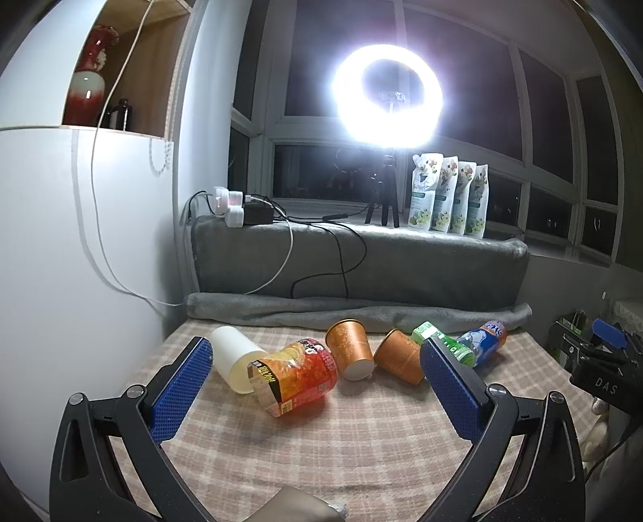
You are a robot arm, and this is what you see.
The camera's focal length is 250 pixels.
depth reading for the surface at (277,290) (cm) = 52.1
point-to-point distance the surface at (463,227)–the surface at (405,357) (cm) = 48.0
farthest of the surface at (277,467) and the surface at (355,155) = surface at (355,155)
camera-to-surface at (430,459) distance (cm) = 20.1
the surface at (463,227) depth estimate (cm) = 62.0
depth difference (the surface at (222,316) farther than the surface at (405,357)) (cm) = 14.2
the surface at (277,467) / the surface at (430,459) distance (cm) = 17.6
